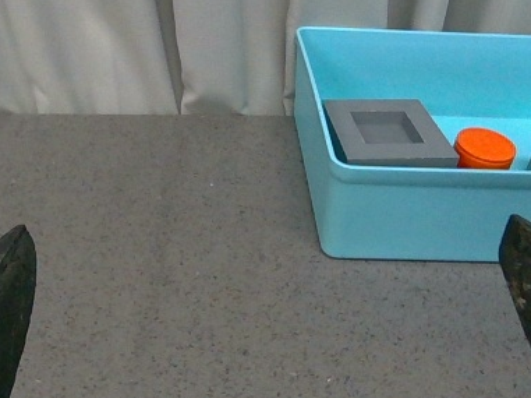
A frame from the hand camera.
My fingers vs the square-recess gray cube at (378, 131): how far apart, left to right?
136 millimeters to the right to line up with the square-recess gray cube at (378, 131).
What's the remaining forward stroke to the square-recess gray cube at (378, 131)?
335 millimeters along the approach axis.
